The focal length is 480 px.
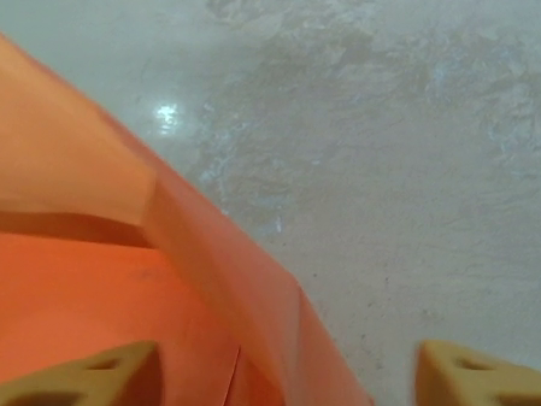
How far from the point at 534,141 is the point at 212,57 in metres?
0.233

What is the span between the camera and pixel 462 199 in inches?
10.20

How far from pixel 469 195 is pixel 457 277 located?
0.156 ft

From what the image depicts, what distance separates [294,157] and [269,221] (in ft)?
0.150

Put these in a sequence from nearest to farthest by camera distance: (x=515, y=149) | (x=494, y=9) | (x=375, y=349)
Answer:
(x=375, y=349), (x=515, y=149), (x=494, y=9)

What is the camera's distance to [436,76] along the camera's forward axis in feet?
0.980

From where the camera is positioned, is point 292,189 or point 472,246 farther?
point 292,189

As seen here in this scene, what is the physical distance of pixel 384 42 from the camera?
1.058 feet

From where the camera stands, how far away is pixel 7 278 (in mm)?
133

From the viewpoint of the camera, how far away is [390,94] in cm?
30.2

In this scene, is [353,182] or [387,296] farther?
[353,182]

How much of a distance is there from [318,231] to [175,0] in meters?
0.258

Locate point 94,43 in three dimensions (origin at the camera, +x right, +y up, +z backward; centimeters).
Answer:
(-15.3, 13.9, -41.4)

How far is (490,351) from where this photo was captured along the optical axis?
223 mm

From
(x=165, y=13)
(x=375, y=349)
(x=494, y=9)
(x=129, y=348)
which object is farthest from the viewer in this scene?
(x=165, y=13)

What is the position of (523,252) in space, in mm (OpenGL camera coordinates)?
(129, -25, -238)

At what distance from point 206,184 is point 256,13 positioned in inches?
6.00

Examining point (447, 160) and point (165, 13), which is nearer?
point (447, 160)

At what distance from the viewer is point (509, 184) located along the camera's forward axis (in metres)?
0.255

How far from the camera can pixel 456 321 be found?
23.4cm

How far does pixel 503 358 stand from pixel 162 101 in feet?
0.918

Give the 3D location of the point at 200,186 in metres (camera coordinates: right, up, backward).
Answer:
(-0.046, 0.011, -0.314)

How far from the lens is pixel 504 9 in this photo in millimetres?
306
